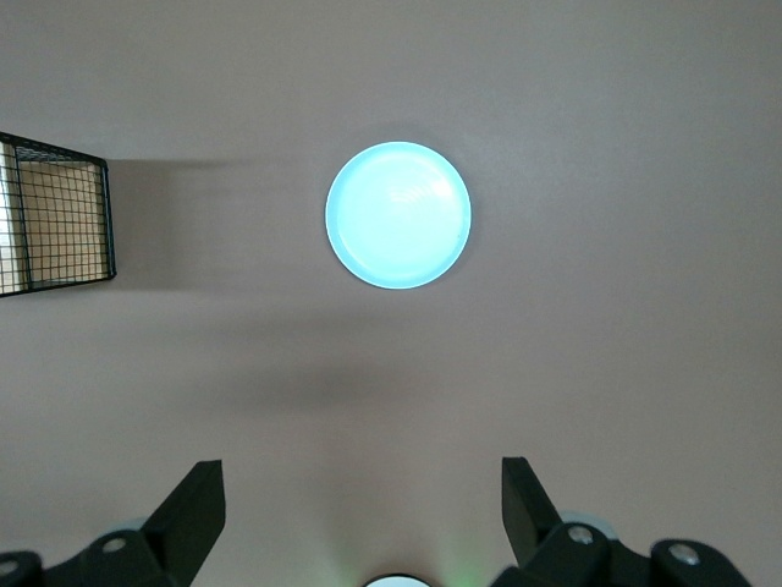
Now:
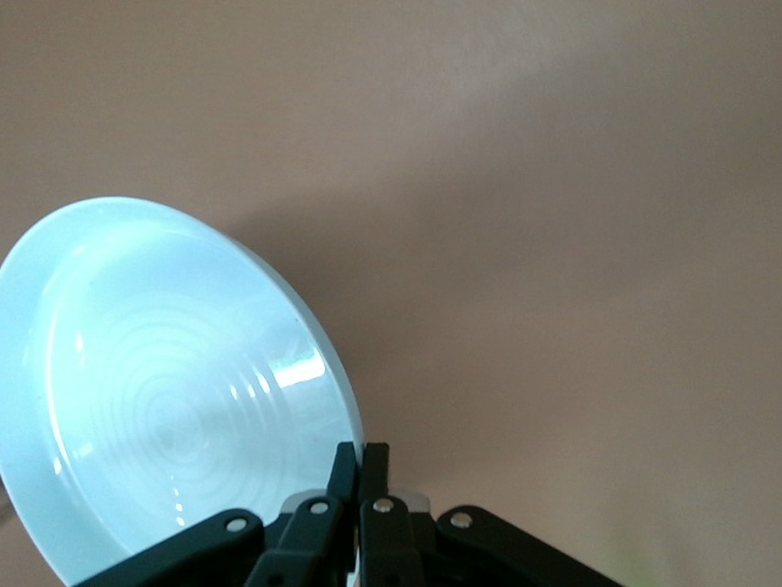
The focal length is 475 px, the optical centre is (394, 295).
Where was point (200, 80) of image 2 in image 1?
[317, 71]
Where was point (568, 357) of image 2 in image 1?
[479, 338]
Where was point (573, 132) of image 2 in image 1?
[526, 192]
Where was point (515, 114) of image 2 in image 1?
[496, 168]
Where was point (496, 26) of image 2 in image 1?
[502, 115]
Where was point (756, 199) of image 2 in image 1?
[617, 274]
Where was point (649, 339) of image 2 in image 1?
[533, 343]
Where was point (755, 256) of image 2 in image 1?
[609, 310]
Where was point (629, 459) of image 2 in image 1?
[496, 429]
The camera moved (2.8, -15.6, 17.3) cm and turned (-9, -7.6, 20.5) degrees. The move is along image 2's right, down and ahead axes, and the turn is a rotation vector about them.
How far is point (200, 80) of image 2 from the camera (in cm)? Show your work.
In image 1: (317, 71)
Lens distortion: small
With the camera's turn undone = (317, 71) rotated by (9, 7.6, -20.5) degrees = (284, 14)
Shift in x = 284 - 200 = 84 px
Pixels from centre = 284 - 394 = -110 px
Depth = (focal length * move right - pixels from centre * move ahead) / shift = (475 * 2.8 - (-110) * 17.3) / 84 = (1330 - (-1903)) / 84 = 3233 / 84 = 38.5 cm
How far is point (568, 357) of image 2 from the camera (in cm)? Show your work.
In image 1: (479, 338)
Lens distortion: small
With the camera's turn undone = (479, 338) rotated by (9, 7.6, -20.5) degrees = (542, 220)
Shift in y = 220 - 357 = -137 px
Pixels from centre = 220 - 295 = -75 px
Depth = (focal length * move down - pixels from centre * move ahead) / shift = (475 * (-15.6) - (-75) * 17.3) / (-137) = (-7410 - (-1297.5)) / (-137) = -6112.5 / (-137) = 44.6 cm
